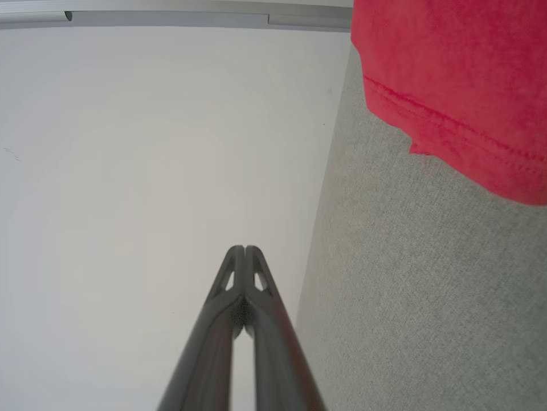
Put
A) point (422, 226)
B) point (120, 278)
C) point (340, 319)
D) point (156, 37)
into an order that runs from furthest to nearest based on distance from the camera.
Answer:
1. point (120, 278)
2. point (156, 37)
3. point (340, 319)
4. point (422, 226)

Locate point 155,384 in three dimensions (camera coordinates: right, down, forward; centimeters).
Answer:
(-37.4, 57.3, 85.1)

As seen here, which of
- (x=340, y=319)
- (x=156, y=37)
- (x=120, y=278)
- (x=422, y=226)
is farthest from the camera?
(x=120, y=278)

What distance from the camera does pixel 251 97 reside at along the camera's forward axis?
548 mm

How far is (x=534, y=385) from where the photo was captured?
129 millimetres

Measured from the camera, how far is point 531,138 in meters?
0.113

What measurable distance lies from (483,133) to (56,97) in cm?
61.7

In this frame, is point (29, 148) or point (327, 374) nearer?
point (327, 374)

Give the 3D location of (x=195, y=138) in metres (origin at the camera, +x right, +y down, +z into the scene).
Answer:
(-0.158, -0.134, 0.554)

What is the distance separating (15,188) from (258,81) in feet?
1.781

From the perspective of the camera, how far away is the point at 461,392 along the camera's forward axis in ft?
0.547

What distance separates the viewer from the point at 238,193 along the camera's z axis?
2.064 ft

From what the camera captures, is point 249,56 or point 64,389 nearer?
point 249,56

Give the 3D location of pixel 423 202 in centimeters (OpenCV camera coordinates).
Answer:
(10.0, -0.2, 19.8)

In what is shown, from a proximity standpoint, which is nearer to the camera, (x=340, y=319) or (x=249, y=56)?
(x=340, y=319)

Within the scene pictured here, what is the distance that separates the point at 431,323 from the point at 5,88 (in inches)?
27.41

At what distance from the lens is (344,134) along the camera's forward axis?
13.15 inches

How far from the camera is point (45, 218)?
1.815ft

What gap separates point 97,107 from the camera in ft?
1.608

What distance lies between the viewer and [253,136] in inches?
22.93

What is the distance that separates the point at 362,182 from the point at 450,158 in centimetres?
13.9

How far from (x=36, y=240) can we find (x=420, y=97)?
29.44 inches

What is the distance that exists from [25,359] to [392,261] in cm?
102.1
